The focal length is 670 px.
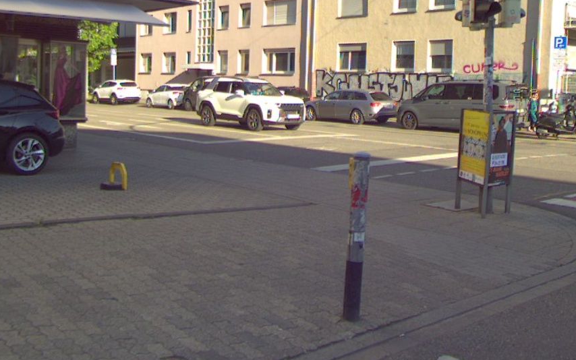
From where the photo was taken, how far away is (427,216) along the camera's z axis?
788 centimetres

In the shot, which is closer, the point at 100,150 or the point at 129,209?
the point at 129,209

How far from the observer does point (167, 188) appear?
9091mm

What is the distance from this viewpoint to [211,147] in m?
15.6

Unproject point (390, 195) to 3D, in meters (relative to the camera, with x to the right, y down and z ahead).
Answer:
(1.39, 0.19, 9.27)

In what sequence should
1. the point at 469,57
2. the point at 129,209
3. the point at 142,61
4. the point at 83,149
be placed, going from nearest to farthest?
1. the point at 129,209
2. the point at 83,149
3. the point at 469,57
4. the point at 142,61

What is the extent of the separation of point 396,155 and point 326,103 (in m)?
15.5

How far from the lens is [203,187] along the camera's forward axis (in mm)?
9171

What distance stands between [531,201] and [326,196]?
2.84 meters

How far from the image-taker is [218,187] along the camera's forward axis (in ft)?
30.6

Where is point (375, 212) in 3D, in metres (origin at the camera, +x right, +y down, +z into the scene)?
(1.03, 0.35, 8.05)

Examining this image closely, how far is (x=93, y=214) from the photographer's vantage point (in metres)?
6.68

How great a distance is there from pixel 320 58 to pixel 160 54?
54.8 ft

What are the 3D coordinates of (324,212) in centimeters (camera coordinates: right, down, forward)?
(41, 34, 776)

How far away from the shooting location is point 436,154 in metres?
14.8

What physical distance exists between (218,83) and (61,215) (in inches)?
697

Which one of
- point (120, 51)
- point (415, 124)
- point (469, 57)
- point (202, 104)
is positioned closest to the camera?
point (202, 104)

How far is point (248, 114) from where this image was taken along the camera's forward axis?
2188 cm

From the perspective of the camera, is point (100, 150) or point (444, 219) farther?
point (100, 150)

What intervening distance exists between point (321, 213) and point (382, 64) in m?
25.7

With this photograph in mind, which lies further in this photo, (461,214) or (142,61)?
(142,61)

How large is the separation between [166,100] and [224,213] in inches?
1315

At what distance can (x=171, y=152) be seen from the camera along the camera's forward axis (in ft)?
45.2
